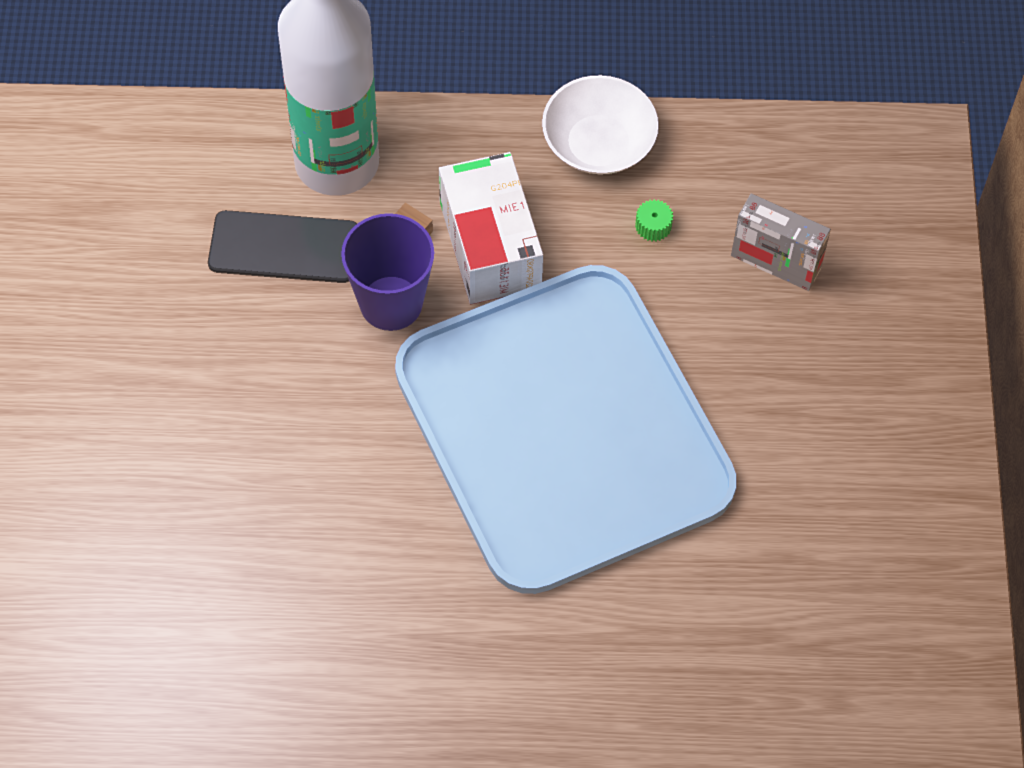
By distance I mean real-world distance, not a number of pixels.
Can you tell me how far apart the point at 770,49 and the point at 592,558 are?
147.0 centimetres

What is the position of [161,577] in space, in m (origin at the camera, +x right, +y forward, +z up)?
(-0.331, 2.257, -0.183)

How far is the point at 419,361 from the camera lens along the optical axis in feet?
7.76

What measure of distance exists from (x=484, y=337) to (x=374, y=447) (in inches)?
6.34

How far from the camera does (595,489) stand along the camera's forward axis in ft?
7.55

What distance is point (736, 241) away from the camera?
2.40m

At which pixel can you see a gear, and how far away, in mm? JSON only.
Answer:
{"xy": [654, 220], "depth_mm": 2421}

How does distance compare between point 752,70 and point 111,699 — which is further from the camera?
point 752,70

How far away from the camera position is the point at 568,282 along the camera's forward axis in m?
2.40

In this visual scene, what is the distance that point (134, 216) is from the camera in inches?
96.07

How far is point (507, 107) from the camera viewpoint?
8.228 ft

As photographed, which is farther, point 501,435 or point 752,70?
point 752,70

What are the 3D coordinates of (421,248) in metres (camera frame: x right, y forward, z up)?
(-0.089, 2.343, 0.133)

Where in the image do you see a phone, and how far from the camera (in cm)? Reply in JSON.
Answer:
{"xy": [279, 246], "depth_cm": 241.7}

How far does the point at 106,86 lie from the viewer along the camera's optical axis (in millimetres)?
2513

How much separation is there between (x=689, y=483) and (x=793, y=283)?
0.821ft

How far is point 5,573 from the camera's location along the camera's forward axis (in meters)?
2.26

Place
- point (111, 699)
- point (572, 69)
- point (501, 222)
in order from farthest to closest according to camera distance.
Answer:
1. point (572, 69)
2. point (501, 222)
3. point (111, 699)

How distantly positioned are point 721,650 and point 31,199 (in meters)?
0.84
